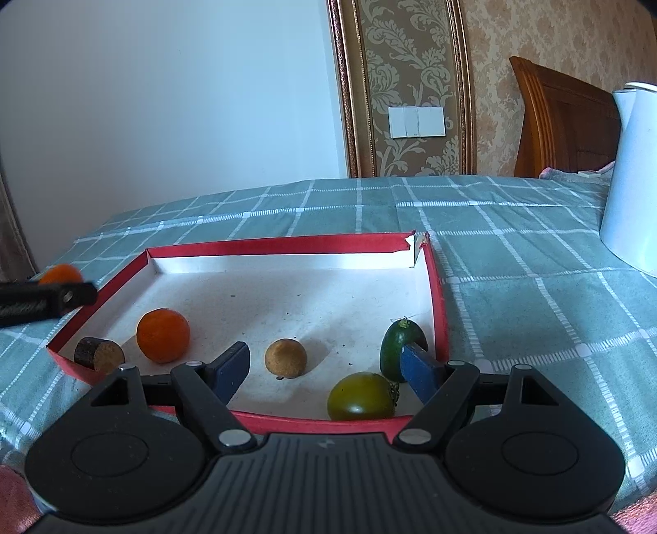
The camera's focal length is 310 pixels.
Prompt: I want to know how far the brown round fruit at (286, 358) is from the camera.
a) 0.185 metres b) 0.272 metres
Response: a)

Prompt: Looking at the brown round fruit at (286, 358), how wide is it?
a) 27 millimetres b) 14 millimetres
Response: a)

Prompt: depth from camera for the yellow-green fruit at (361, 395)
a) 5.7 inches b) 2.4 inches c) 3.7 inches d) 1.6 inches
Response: a)

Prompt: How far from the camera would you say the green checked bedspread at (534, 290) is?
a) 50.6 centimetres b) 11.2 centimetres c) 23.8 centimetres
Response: c)

